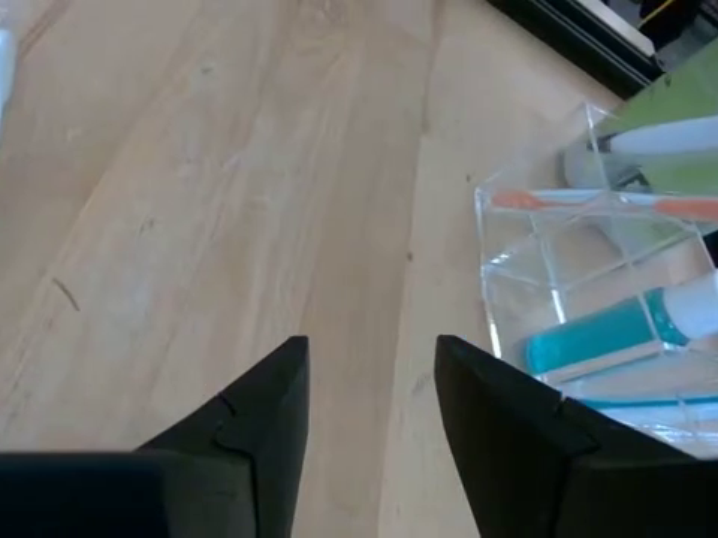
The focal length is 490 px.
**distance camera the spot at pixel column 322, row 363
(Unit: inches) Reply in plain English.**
The camera sees the spot at pixel column 322, row 363 at a depth of 7.7 inches.

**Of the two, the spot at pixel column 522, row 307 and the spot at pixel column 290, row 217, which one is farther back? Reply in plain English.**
Checking the spot at pixel column 522, row 307 against the spot at pixel column 290, row 217, the farther from the camera turns out to be the spot at pixel column 522, row 307.

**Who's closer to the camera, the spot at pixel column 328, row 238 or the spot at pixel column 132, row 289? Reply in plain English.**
For the spot at pixel column 328, row 238 versus the spot at pixel column 132, row 289, closer to the camera is the spot at pixel column 132, row 289.

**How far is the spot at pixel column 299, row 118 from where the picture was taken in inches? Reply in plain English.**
Seen from the camera, the spot at pixel column 299, row 118 lies at a depth of 9.8 inches.

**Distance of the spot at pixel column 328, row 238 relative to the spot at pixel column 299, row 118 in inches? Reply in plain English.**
A straight line from the spot at pixel column 299, row 118 to the spot at pixel column 328, row 238 would be 2.8 inches long.

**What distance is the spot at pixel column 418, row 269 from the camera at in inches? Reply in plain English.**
The spot at pixel column 418, row 269 appears at a camera distance of 9.7 inches.

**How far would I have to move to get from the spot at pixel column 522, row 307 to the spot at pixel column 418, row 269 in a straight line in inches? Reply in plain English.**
Straight-line distance, the spot at pixel column 522, row 307 to the spot at pixel column 418, row 269: 2.8 inches.

